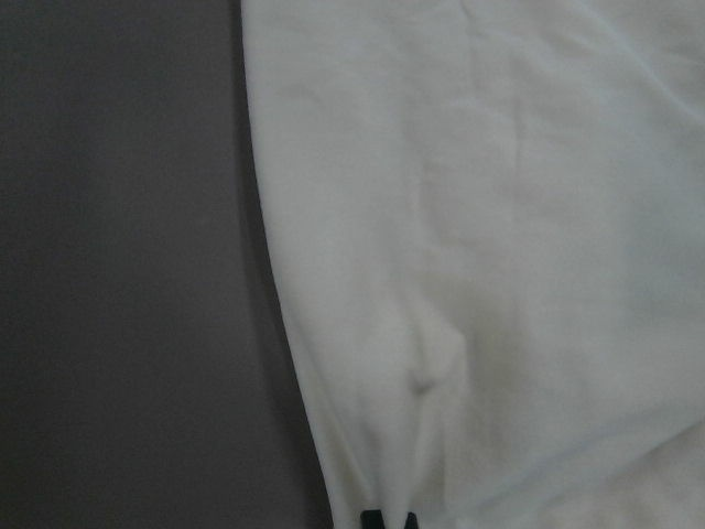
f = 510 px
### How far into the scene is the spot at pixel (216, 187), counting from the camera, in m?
0.186 m

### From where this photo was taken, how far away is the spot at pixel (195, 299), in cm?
18.0 cm

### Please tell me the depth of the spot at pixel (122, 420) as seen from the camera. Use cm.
17.5 cm

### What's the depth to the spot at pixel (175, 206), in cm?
18.3 cm

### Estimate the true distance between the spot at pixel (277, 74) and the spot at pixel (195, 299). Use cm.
9.6 cm

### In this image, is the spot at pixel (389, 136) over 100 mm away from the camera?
yes

